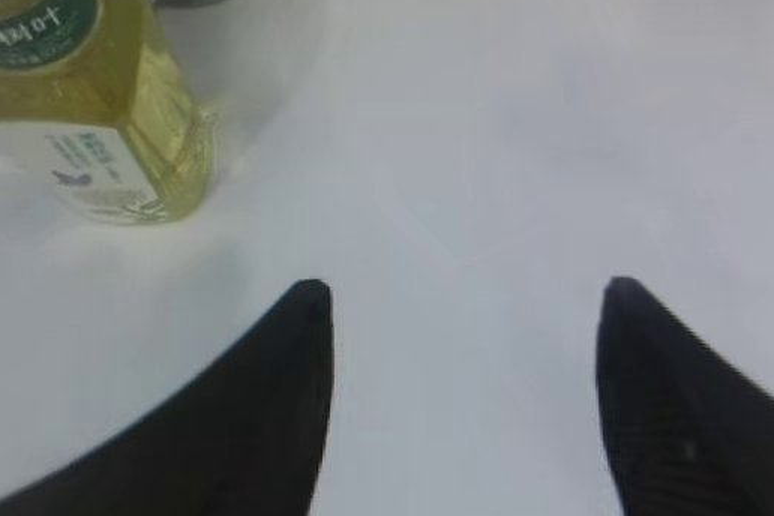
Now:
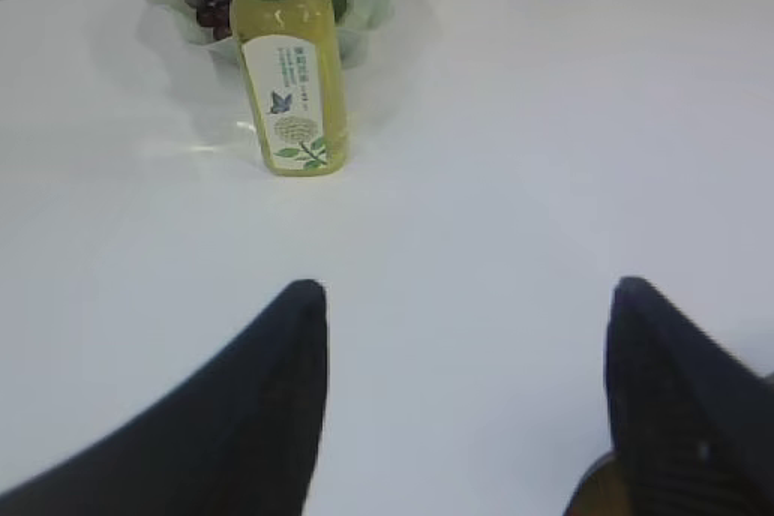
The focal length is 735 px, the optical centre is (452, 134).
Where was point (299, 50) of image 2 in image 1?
[86, 136]
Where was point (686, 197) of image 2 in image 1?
[685, 271]
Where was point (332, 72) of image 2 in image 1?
[162, 134]
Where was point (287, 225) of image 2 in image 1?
[108, 319]
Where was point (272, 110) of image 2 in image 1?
[61, 183]
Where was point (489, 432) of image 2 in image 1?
out of view
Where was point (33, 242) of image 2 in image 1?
out of view
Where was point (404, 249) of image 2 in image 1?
hidden
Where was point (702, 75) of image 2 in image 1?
[730, 49]
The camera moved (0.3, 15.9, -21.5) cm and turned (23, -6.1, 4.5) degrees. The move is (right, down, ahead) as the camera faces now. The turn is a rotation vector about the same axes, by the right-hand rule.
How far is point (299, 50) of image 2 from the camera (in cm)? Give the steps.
Match in image 1: (86, 136)
Lens distortion: small
Corrected for the turn = (86, 136) rotated by (-23, 6.1, -4.5) degrees = (164, 469)
Shift in y = 469 - 50 = 419 px
Pixels from centre = 469 - 134 = 335 px
Depth = (focal length · move down - pixels from centre · move ahead) / shift = (735 · 15.9 - 335 · (-21.5)) / 419 = (11686.5 - (-7202.5)) / 419 = 18889 / 419 = 45.1 cm
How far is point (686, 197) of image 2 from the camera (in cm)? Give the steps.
Match in image 1: (685, 271)
Lens distortion: small
Corrected for the turn = (685, 271) rotated by (-23, 6.1, -4.5) degrees = (852, 609)
Shift in y = 609 - 197 = 412 px
Pixels from centre = 609 - 134 = 475 px
Depth = (focal length · move down - pixels from centre · move ahead) / shift = (735 · 15.9 - 475 · (-21.5)) / 412 = (11686.5 - (-10212.5)) / 412 = 21899 / 412 = 53.2 cm
